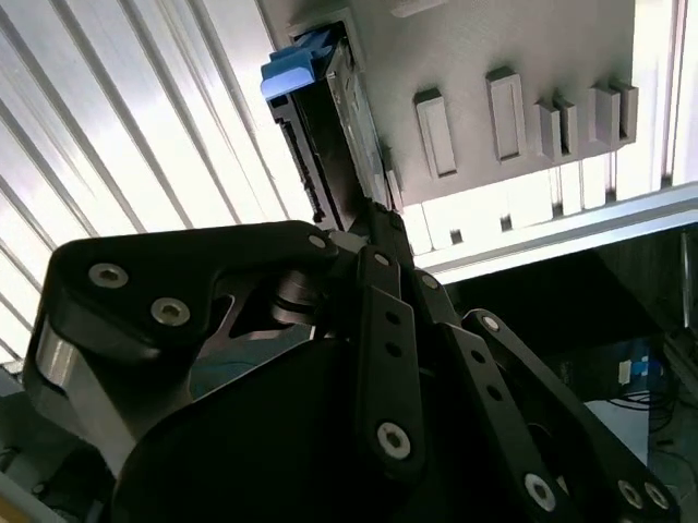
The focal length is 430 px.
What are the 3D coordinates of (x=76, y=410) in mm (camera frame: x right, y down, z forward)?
(-48, 27, 76)

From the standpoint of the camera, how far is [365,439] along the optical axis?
0.206ft

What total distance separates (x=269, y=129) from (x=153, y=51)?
8.6cm

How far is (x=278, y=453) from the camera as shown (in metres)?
0.063

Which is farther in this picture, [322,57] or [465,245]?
[465,245]

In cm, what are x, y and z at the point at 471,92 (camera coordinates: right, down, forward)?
(8.0, -10.8, 27.6)

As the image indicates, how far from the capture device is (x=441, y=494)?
6.7cm

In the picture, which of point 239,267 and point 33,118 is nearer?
point 239,267

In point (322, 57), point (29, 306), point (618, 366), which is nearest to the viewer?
point (322, 57)

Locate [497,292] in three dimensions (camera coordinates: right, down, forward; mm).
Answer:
(438, 98, 1259)

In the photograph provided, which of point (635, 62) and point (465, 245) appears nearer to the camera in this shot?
point (635, 62)

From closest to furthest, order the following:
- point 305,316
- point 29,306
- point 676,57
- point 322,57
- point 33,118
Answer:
point 305,316
point 322,57
point 676,57
point 33,118
point 29,306

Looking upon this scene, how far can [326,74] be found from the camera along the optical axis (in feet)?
0.453

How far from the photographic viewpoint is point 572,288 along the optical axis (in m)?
1.146

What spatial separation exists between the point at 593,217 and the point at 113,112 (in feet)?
1.187

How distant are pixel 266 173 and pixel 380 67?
0.111m

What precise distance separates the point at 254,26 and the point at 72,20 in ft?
0.371

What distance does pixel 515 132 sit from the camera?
28.3 cm

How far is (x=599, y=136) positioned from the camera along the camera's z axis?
28.5 cm

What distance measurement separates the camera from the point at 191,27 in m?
0.266

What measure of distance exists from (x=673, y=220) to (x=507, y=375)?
12.48 inches

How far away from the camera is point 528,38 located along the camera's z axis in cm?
25.9
